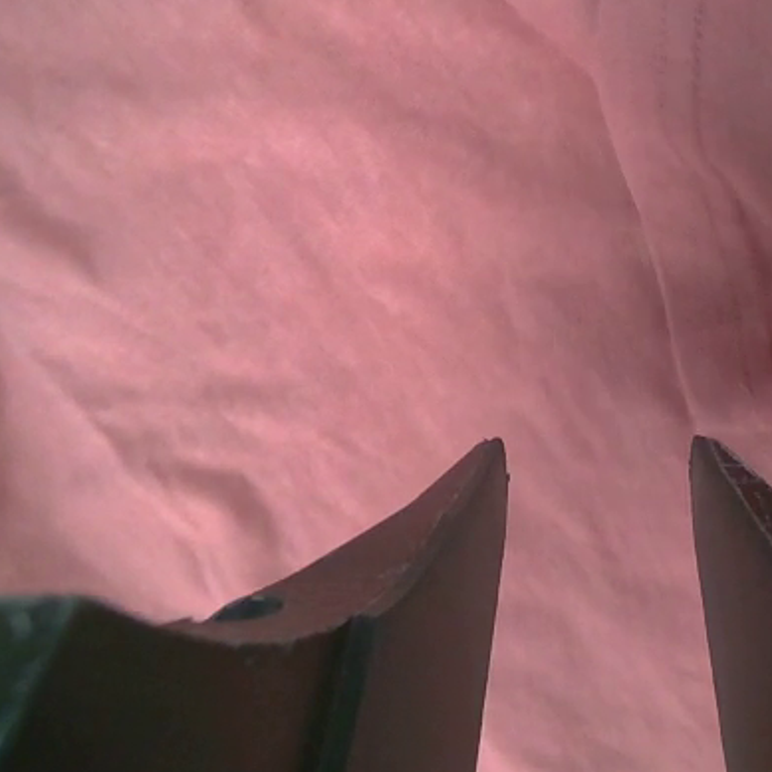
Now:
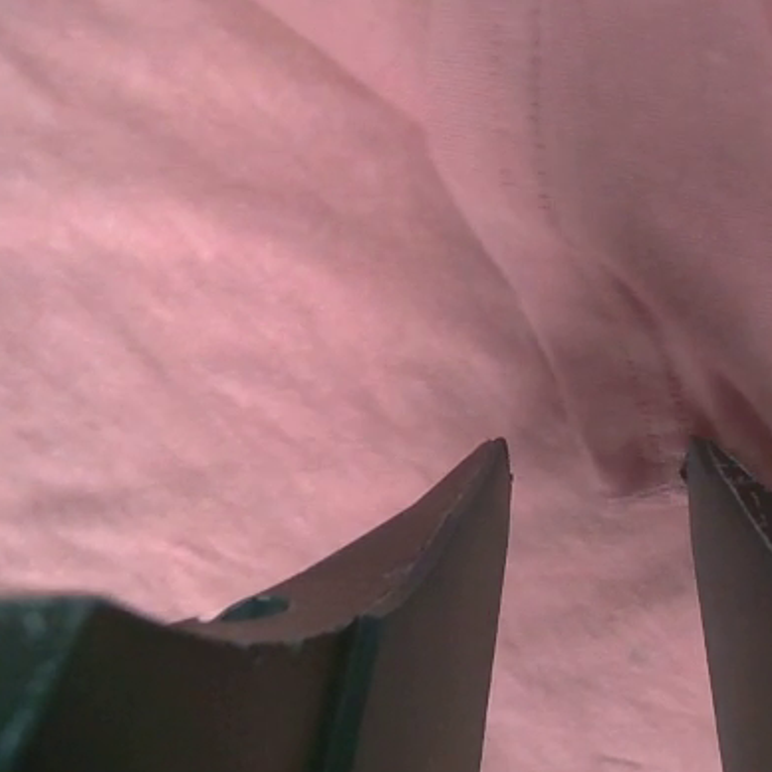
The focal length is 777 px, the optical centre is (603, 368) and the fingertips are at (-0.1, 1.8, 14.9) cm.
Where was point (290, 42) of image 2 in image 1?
out of view
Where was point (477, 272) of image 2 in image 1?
[612, 202]
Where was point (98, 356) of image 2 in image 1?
[274, 261]
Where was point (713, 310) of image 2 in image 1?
out of view
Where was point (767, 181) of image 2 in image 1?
out of view
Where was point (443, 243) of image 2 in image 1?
[584, 174]
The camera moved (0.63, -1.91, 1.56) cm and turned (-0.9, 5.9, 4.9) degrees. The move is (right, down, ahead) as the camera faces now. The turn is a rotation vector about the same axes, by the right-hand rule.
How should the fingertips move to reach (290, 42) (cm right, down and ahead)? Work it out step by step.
In image 1: out of view, so can't triangulate
Depth: about 14.4 cm
Right of the camera = (x - centre x) * depth / focal length = (290 - 603) * 14.4 / 777 = -5.8 cm
Down from the camera = (y - centre y) * depth / focal length = (42 - 368) * 14.4 / 777 = -6.0 cm
Offset = (right, down, depth) - fingertips = (-5.8, -6.0, 14.4) - (-0.1, 1.8, 14.9) = (-5.7, -7.8, -0.5) cm
Between the fingers? no
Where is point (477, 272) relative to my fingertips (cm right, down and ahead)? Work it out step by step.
In image 1: (612, 202)
Lens distortion: small
Corrected for the turn = (612, 202) rotated by (0.9, -5.9, -4.9) degrees = (517, 192)
Shift in y = 192 - 272 = -80 px
Pixels from centre = 192 - 368 = -176 px
Depth = (focal length * move down - pixels from centre * move ahead) / shift = (777 * (-1.91) - (-176) * 1.56) / (-80) = (-1484.07 - (-274.56)) / (-80) = -1209.51 / (-80) = 15.1 cm
Right of the camera = (x - centre x) * depth / focal length = (477 - 603) * 15.1 / 777 = -2.4 cm
Down from the camera = (y - centre y) * depth / focal length = (272 - 368) * 15.1 / 777 = -1.9 cm
Offset = (right, down, depth) - fingertips = (-2.4, -1.9, 15.1) - (-0.1, 1.8, 14.9) = (-2.3, -3.7, 0.2) cm
Between the fingers? no
